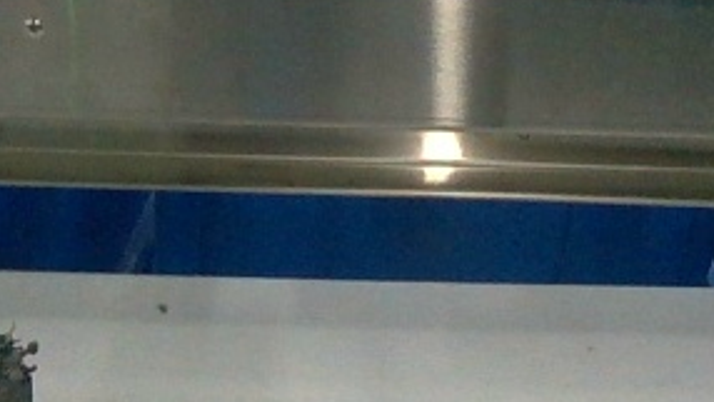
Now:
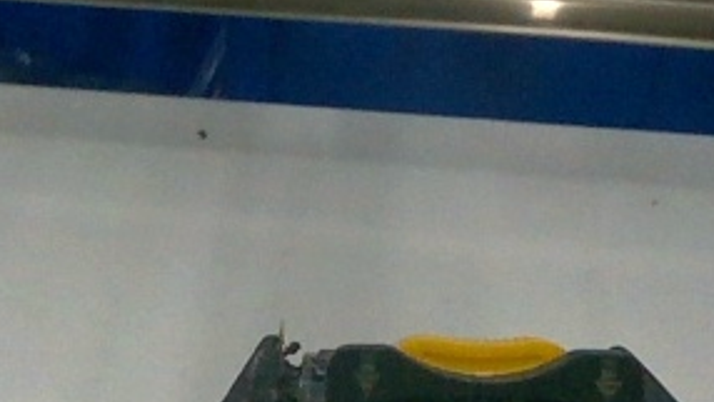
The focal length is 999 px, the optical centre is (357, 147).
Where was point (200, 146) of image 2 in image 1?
[161, 319]
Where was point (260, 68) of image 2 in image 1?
[190, 250]
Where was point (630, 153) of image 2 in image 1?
[562, 305]
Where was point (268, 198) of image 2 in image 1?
[231, 365]
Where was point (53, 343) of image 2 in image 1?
out of view
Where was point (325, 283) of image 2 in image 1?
out of view
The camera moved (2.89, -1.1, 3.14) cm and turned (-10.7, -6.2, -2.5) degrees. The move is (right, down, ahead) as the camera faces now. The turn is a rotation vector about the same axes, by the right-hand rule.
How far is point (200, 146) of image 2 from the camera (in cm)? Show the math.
In image 1: (161, 319)
Lens distortion: small
Without the rotation = (161, 319) rotated by (10.7, 6.2, 2.5) degrees = (270, 123)
Parallax in x = 270 - 200 = 70 px
Pixels from centre = 270 - 357 = -87 px
Depth = (focal length * move right - pixels from centre * move ahead) / parallax = (999 * 2.89 - (-87) * 3.14) / 70 = (2887.11 - (-273.18)) / 70 = 3160.29 / 70 = 45.1 cm
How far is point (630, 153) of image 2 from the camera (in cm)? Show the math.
In image 1: (562, 305)
Lens distortion: small
Without the rotation = (562, 305) rotated by (10.7, 6.2, 2.5) degrees = (671, 130)
Parallax in x = 671 - 630 = 41 px
Pixels from centre = 671 - 357 = 314 px
Depth = (focal length * move right - pixels from centre * move ahead) / parallax = (999 * 2.89 - 314 * 3.14) / 41 = (2887.11 - 985.96) / 41 = 1901.15 / 41 = 46.4 cm
